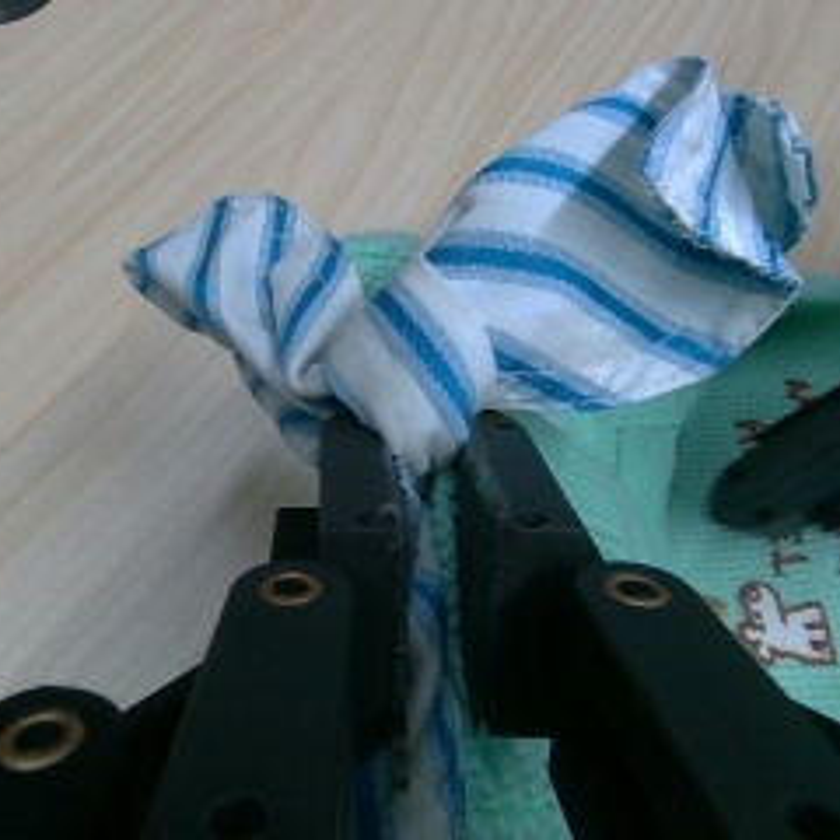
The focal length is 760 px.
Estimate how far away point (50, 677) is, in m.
0.180
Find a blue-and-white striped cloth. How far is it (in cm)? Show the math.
Location: (519, 299)
Edges: (239, 362), (814, 185)
Size in pixels = √((814 - 239)² + (362 - 185)²) = 602 px
Real size ≈ 8.4 cm
Depth = focal length × real size / size in pixels = 760 × 8.4 / 602 = 10.6 cm
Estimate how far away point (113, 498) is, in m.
0.201
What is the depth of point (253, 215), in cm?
11.0
